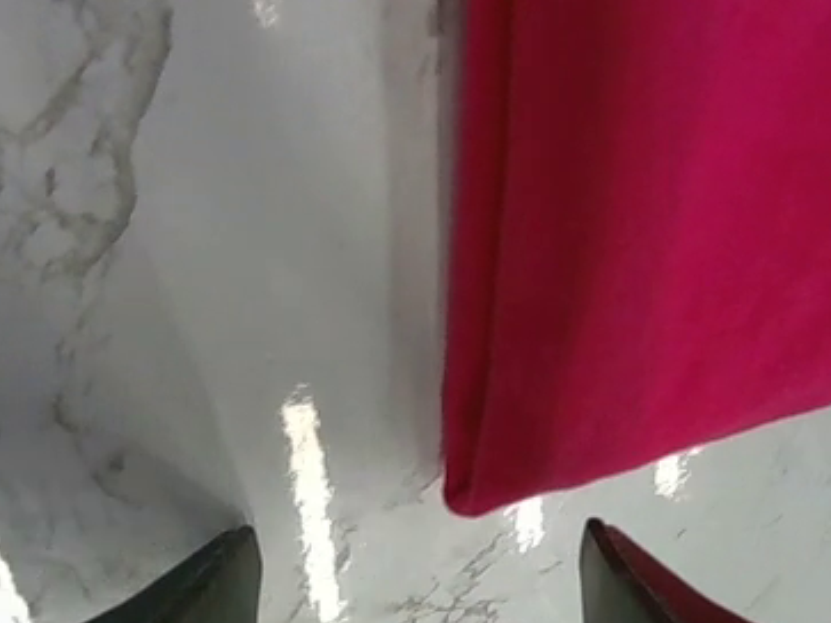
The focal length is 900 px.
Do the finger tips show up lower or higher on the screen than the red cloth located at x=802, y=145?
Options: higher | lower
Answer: lower
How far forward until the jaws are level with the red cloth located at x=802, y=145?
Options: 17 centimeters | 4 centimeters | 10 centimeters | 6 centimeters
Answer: 4 centimeters
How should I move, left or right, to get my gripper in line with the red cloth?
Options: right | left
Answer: right
